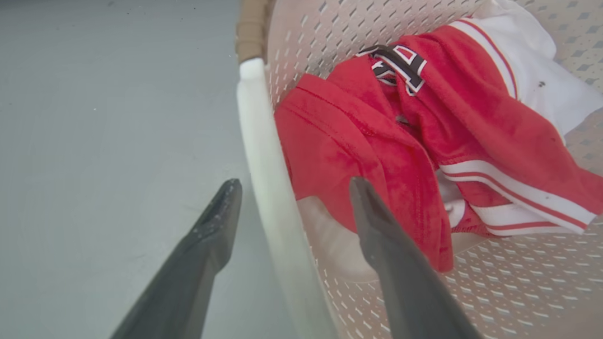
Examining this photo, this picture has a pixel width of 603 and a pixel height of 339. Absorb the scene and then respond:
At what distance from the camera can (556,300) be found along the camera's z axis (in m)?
0.174

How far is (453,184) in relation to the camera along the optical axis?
21.1 cm

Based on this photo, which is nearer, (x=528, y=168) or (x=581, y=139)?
(x=528, y=168)

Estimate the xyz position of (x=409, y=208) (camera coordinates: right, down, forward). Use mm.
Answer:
(79, 29, 197)

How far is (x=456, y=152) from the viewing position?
195 mm

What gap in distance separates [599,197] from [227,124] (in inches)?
10.58

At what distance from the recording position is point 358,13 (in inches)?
7.11

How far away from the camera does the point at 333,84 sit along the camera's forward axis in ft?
0.622

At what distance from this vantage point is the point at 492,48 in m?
0.192

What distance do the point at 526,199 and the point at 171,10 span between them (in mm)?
321

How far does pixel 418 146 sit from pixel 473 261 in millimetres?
119

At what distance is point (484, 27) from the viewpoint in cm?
20.3

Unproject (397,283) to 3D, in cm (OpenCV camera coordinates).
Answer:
(2.3, 2.8, 6.6)

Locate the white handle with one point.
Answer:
(262, 160)

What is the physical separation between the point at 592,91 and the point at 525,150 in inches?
4.88

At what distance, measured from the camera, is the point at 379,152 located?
0.193 metres
